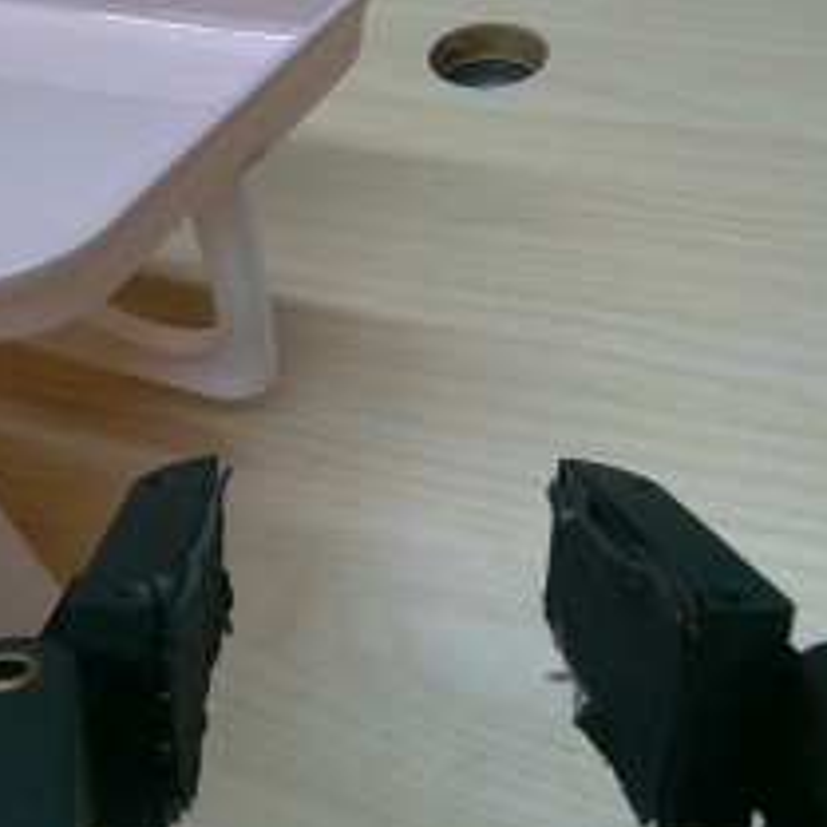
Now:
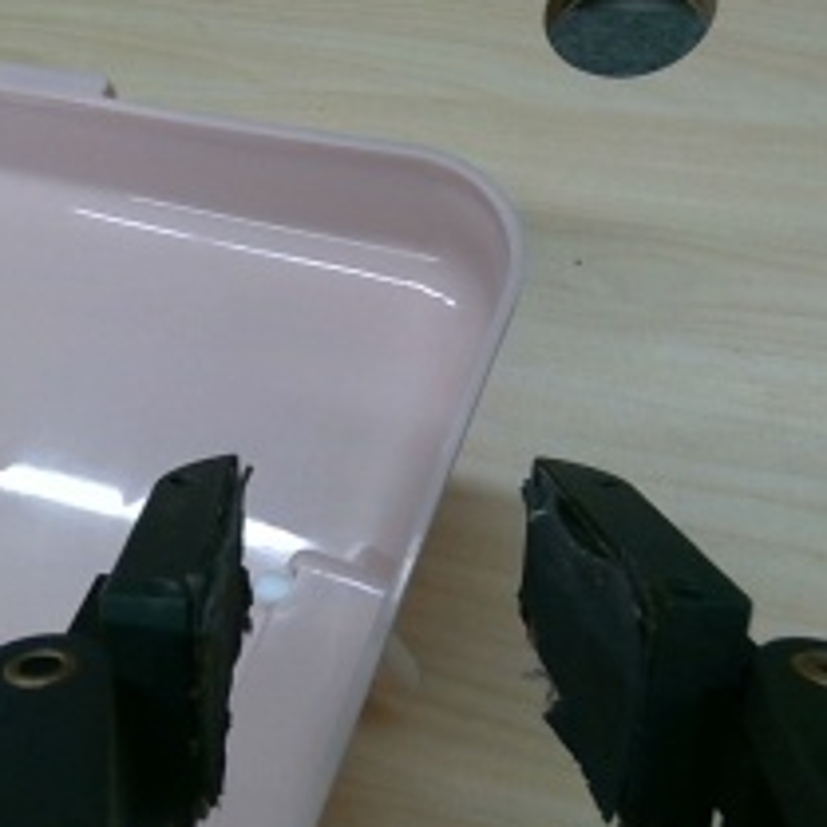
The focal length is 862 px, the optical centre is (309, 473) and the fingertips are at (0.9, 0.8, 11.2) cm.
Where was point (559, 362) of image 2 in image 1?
[421, 239]
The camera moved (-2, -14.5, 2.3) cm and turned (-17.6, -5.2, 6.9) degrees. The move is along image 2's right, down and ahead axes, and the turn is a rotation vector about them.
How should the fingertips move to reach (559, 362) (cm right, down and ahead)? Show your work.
Same point in image 1: (421, 239)
Lens distortion: small
Corrected for the turn = (421, 239) rotated by (17.6, 5.2, -6.9) degrees = (474, -109)
Shift in y = -109 - 362 = -471 px
Pixels from centre = -109 - 473 = -582 px
Depth = (focal length · move down - pixels from centre · move ahead) / shift = (862 · (-14.5) - (-582) · 2.3) / (-471) = (-12499 - (-1338.6)) / (-471) = -11160.4 / (-471) = 23.7 cm
Right of the camera = (x - centre x) · depth / focal length = (559 - 309) · 23.7 / 862 = 6.9 cm
Down from the camera = (y - centre y) · depth / focal length = (362 - 473) · 23.7 / 862 = -3.1 cm
Offset = (right, down, depth) - fingertips = (6.9, -3.1, 23.7) - (0.9, 0.8, 11.2) = (6.0, -3.9, 12.5) cm
Would the fingertips close on that exact spot? no
